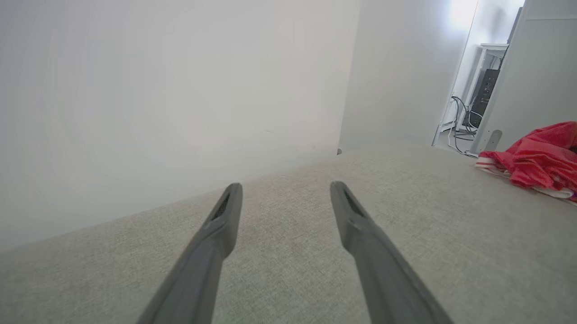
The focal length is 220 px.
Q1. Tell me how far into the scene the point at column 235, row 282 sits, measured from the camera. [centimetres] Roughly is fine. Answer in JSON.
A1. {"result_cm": 16}

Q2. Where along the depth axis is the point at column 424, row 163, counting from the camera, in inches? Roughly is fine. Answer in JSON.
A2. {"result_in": 14}

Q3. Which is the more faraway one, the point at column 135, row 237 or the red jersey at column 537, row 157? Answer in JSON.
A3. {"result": "red jersey at column 537, row 157"}

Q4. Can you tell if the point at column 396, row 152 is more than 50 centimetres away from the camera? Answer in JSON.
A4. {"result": false}

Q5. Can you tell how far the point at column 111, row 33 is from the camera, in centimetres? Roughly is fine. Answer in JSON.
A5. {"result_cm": 28}

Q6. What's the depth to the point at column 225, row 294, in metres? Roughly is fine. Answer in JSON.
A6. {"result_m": 0.15}

